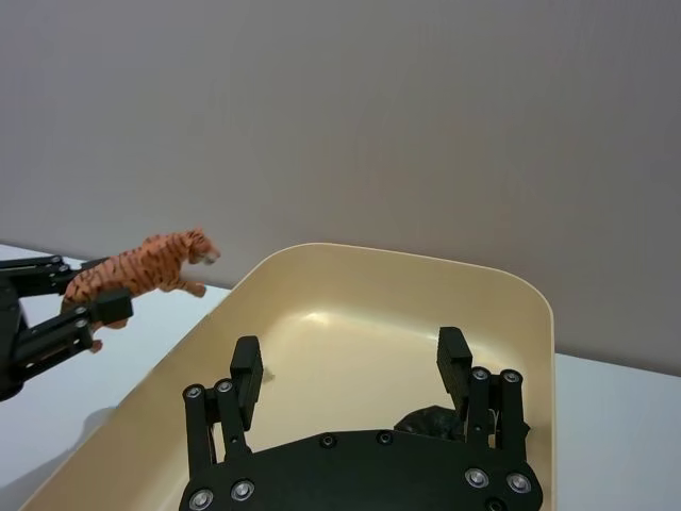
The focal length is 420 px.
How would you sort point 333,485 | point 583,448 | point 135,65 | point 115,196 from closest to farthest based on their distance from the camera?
point 333,485 → point 583,448 → point 135,65 → point 115,196

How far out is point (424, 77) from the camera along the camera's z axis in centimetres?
26.9

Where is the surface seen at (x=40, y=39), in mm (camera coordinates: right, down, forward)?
(-265, -192, 369)

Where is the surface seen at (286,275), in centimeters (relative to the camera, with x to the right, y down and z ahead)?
(-5.0, 1.8, 39.7)

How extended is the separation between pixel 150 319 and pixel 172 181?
0.153 meters

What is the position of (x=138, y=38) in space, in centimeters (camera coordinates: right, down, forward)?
(-16.0, -17.3, 33.2)

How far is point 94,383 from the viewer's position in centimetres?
39.1

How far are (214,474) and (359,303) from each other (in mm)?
299

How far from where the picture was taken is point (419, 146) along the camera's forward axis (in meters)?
0.300

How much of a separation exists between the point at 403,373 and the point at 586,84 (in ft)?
0.808

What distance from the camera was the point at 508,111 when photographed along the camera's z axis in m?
0.263

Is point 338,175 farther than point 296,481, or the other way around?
point 338,175

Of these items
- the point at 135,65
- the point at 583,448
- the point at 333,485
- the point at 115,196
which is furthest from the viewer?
the point at 115,196

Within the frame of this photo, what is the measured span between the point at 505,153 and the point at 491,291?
0.368 feet

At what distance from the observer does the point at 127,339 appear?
43.5 centimetres

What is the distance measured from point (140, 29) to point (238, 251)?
0.717 ft

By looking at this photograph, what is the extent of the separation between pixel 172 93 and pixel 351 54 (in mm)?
167

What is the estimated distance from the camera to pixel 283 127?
0.333 meters

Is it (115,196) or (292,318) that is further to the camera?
(115,196)

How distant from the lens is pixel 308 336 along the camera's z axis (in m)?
0.401

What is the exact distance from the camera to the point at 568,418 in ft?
1.014

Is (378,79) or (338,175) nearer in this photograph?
(378,79)

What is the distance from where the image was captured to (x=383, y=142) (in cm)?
30.8
